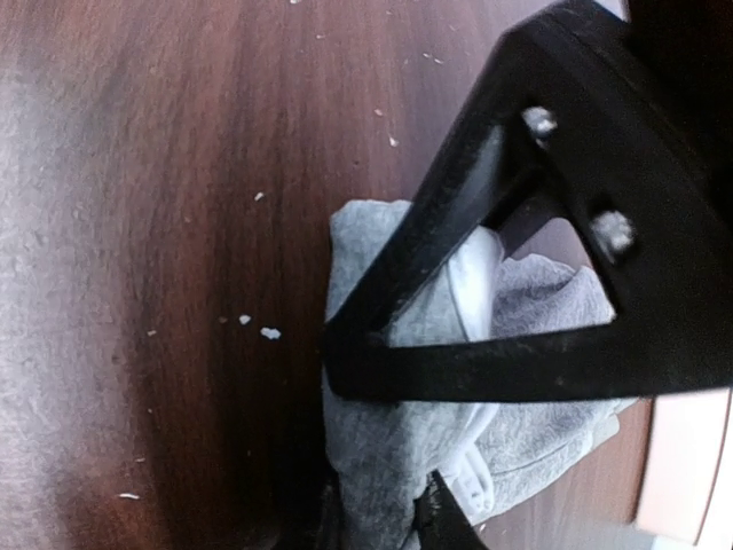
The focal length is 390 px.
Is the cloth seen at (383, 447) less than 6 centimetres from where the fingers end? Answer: yes
